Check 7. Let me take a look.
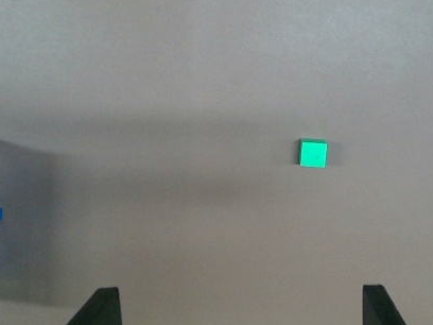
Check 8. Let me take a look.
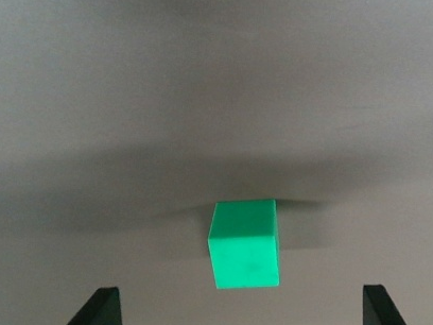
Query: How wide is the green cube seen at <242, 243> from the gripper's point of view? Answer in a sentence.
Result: The green cube seen at <242, 243> has a width of 3.7cm.
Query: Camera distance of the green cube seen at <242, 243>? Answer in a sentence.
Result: The distance between the lens and the green cube seen at <242, 243> is 21.2cm.
